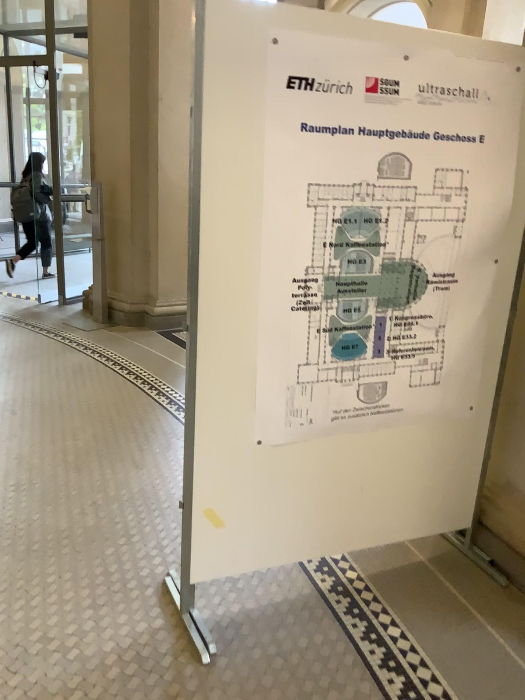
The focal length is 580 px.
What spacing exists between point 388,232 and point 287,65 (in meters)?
0.59

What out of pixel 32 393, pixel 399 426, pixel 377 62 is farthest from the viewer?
pixel 32 393

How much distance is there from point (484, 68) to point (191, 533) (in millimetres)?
1788

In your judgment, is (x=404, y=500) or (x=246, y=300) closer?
(x=246, y=300)

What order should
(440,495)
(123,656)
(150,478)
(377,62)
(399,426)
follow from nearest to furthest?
(377,62) < (123,656) < (399,426) < (440,495) < (150,478)

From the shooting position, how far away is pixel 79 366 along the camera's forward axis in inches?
177

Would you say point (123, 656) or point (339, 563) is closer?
point (123, 656)

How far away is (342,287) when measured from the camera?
188cm

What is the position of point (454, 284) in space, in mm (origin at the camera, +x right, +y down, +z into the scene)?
(668, -223, 2039)

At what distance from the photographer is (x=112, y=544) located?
7.85 ft

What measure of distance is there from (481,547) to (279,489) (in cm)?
101

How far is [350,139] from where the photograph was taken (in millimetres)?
1744

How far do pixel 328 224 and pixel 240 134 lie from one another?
1.25 ft

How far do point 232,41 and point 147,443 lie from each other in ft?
7.59

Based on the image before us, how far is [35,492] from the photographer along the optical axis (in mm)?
2738

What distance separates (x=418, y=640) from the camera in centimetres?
199

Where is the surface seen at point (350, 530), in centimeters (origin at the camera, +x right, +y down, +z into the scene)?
(33, 69, 221)

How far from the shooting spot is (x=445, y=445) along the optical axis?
2.26m

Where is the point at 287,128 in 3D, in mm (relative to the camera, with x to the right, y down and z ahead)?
(67, -630, 1669)

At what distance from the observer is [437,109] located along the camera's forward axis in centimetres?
182

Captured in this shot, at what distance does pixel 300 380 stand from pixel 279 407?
0.12 m

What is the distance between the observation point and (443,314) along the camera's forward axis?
2.06 metres
